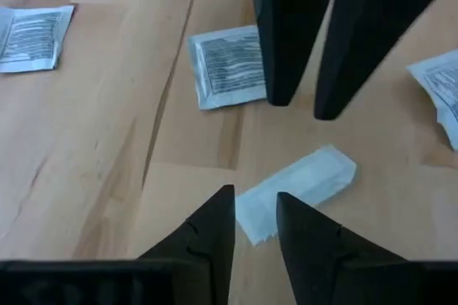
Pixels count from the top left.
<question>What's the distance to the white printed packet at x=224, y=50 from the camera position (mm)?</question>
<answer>The camera is 163 millimetres from the white printed packet at x=224, y=50.</answer>
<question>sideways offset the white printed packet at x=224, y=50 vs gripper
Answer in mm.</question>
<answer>Close to 14 millimetres to the left.</answer>
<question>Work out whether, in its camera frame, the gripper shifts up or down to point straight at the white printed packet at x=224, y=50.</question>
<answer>Shift up, then it points at the white printed packet at x=224, y=50.</answer>
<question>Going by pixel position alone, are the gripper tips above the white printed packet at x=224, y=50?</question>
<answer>No.</answer>
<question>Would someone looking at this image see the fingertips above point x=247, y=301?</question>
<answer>Yes.</answer>
